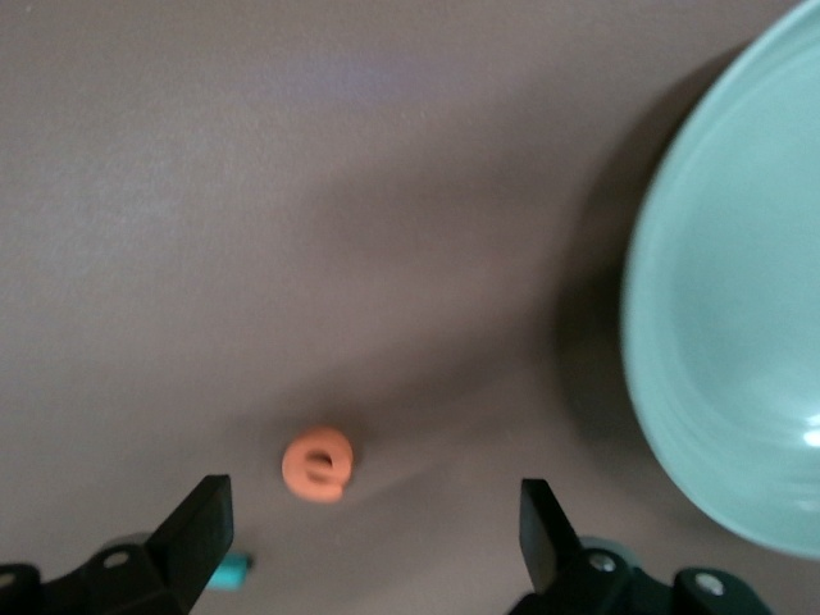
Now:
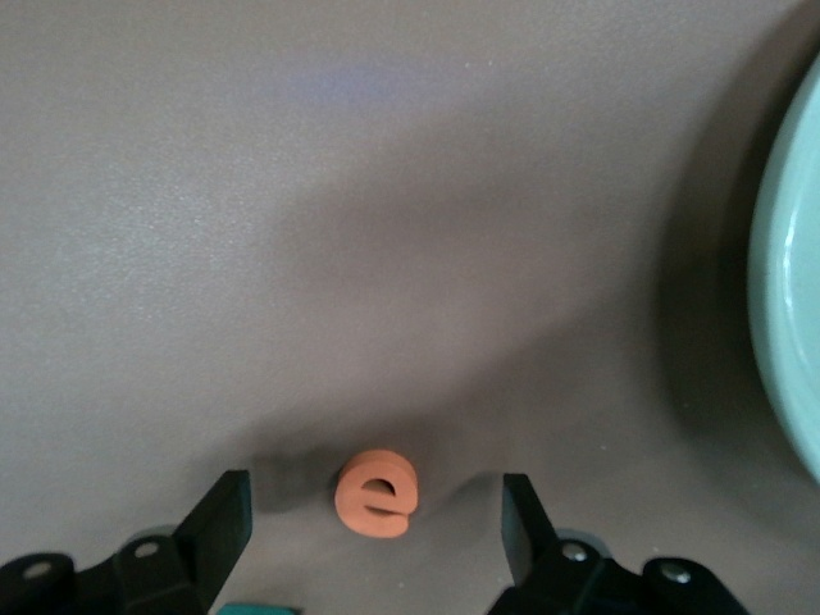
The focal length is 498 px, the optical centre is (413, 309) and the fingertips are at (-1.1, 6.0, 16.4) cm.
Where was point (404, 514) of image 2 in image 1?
[339, 483]
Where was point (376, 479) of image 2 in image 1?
[318, 454]
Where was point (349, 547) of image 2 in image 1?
[292, 508]
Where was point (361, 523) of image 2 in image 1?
[303, 489]
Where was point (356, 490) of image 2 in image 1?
[301, 461]
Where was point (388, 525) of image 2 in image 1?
[326, 492]
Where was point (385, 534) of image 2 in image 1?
[322, 500]
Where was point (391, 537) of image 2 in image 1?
[327, 502]
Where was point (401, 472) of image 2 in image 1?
[339, 448]
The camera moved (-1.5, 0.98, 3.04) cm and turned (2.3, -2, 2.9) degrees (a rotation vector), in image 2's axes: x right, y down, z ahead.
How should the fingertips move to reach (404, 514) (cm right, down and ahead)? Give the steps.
Match in image 1: (339, 483)
Lens distortion: small
With the camera's turn undone = (339, 483) rotated by (-2.3, 2, -2.9) degrees = (365, 508)
Disparity in x = 365 - 404 = -39 px
Pixels from centre = 365 - 413 = -48 px
Depth = (focal length × move right - pixels from centre × move ahead) / disparity = (498 × (-1.5) - (-48) × 3.04) / (-39) = (-747 - (-145.92)) / (-39) = -601.08 / (-39) = 15.4 cm
Right of the camera = (x - centre x) × depth / focal length = (404 - 413) × 15.4 / 498 = -0.3 cm
Down from the camera = (y - centre y) × depth / focal length = (514 - 309) × 15.4 / 498 = 6.3 cm
From the fingertips = (right, down, depth) - fingertips = (-0.3, 6.3, 15.4) - (-1.1, 6.0, 16.4) = (0.8, 0.3, -1.0) cm
Is that point where the fingertips would close? yes
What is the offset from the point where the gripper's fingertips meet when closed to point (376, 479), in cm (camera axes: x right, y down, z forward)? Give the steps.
Match in image 1: (318, 454)
Lens distortion: small
With the camera's turn undone = (318, 454) rotated by (-2.3, 2, -2.9) degrees = (343, 479)
Disparity in x = 343 - 376 = -33 px
Pixels from centre = 343 - 413 = -70 px
Depth = (focal length × move right - pixels from centre × move ahead) / disparity = (498 × (-1.5) - (-70) × 3.04) / (-33) = (-747 - (-212.8)) / (-33) = -534.2 / (-33) = 16.2 cm
Right of the camera = (x - centre x) × depth / focal length = (376 - 413) × 16.2 / 498 = -1.2 cm
Down from the camera = (y - centre y) × depth / focal length = (479 - 309) × 16.2 / 498 = 5.5 cm
From the fingertips = (right, down, depth) - fingertips = (-1.2, 5.5, 16.2) - (-1.1, 6.0, 16.4) = (-0.1, -0.5, -0.2) cm
Is that point where the fingertips would close? yes
